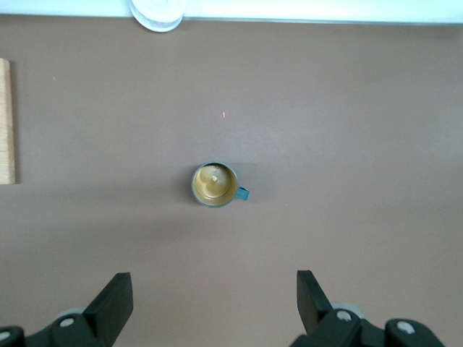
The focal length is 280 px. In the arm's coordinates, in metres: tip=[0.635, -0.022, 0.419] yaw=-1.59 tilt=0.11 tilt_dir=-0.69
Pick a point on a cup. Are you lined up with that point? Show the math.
Cup: pixel (215, 184)
Spot straight below the gripper: (213, 197)
Gap right in the picture ≈ 0.004 m
Gap up in the picture ≈ 0.026 m
Picture right, in the arm's axes = (cos(yaw), sin(yaw)) = (cos(-1.59), sin(-1.59)) = (-0.019, -1.000)
Picture up, in the arm's axes = (-sin(yaw), cos(yaw)) = (1.000, -0.019)
Move = gap right · picture right + gap up · picture up = 0.004 · (-0.019, -1.000) + 0.026 · (1.000, -0.019) = (0.026, -0.004) m
Target = tip + move = (0.635, -0.022) + (0.026, -0.004) = (0.661, -0.026) m
Distance to move = √(0.026² + (-0.004)²) = 0.026 m
Lined up (within 0.02 m)? 0.026 ≥ 0.02, so no
